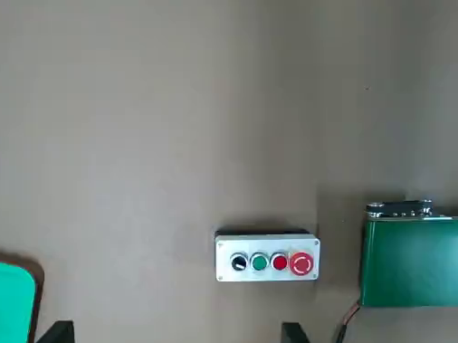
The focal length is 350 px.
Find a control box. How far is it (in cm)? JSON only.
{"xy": [276, 256], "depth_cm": 56.8}
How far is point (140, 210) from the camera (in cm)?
63.2
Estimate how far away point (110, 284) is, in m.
0.659
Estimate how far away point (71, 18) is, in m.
0.571
